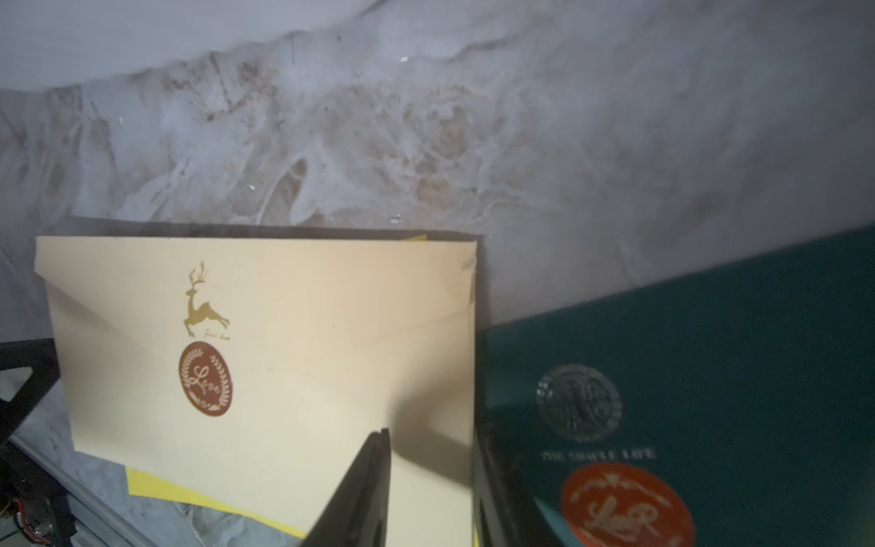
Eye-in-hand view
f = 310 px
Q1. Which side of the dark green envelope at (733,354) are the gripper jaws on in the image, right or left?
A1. Left.

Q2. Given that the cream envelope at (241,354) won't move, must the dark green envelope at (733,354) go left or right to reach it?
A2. Left.

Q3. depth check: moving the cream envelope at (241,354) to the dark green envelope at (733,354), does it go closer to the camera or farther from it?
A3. Closer.

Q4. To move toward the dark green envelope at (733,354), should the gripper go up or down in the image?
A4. Up.

